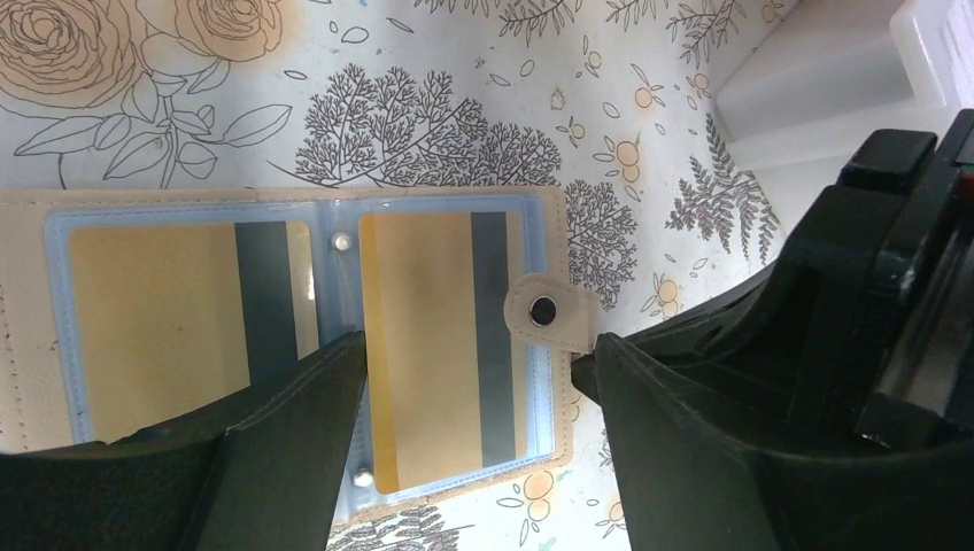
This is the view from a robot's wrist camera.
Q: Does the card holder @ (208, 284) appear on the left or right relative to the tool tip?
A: Left for the card holder @ (208, 284).
